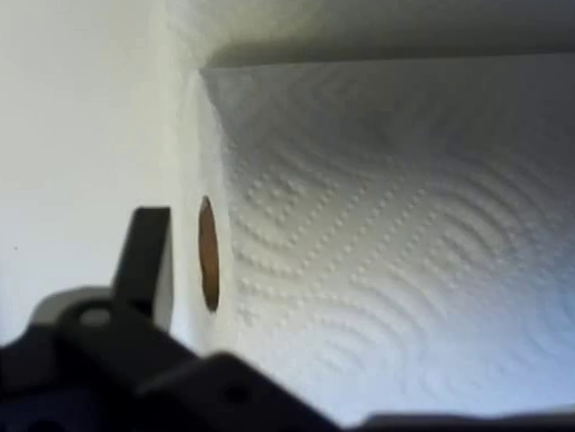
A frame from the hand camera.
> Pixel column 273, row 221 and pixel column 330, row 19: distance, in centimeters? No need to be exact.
10
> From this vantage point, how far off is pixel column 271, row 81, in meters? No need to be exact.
0.24
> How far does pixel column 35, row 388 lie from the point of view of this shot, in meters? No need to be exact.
0.11
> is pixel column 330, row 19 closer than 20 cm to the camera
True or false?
false
